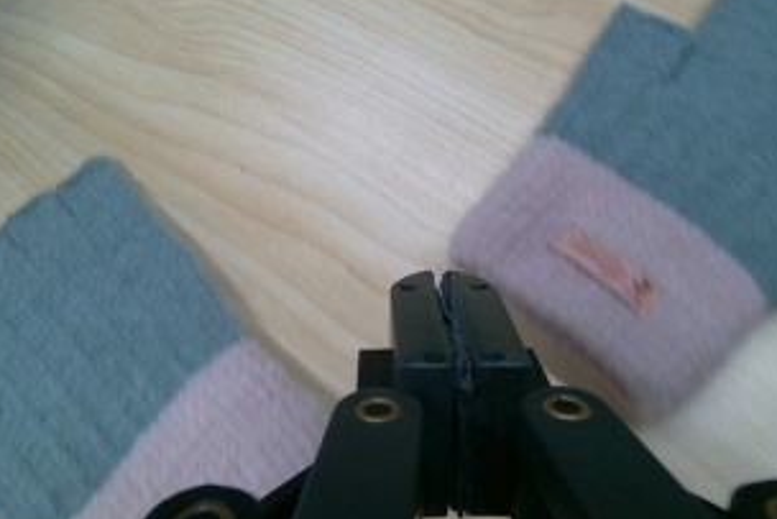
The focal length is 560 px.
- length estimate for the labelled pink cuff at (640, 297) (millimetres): 86
